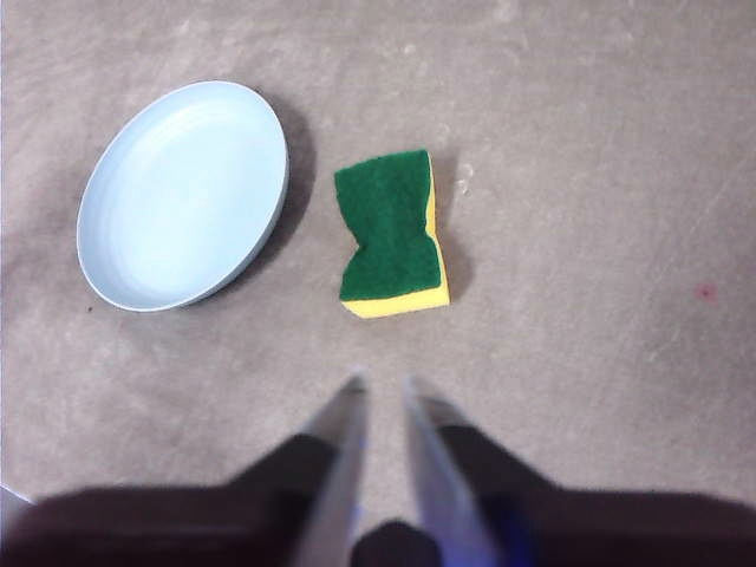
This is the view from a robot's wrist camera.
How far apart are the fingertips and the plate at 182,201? It's 36.9cm.
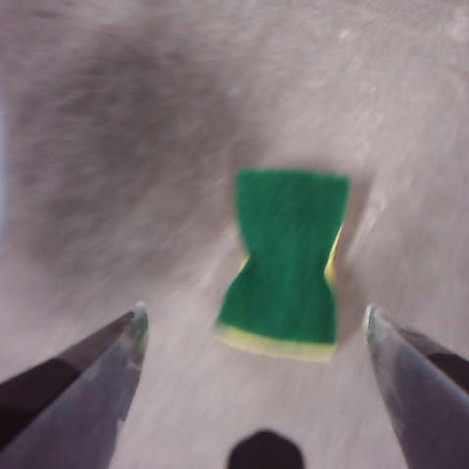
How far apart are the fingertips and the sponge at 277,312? It's 11.3cm.
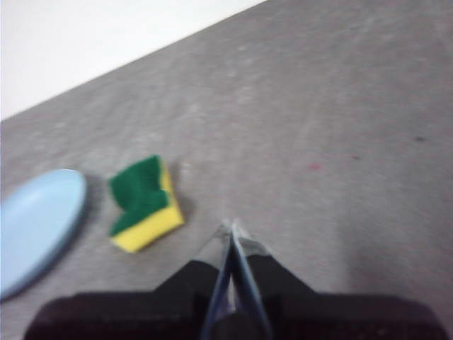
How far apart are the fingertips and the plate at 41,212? It's 41.2cm.
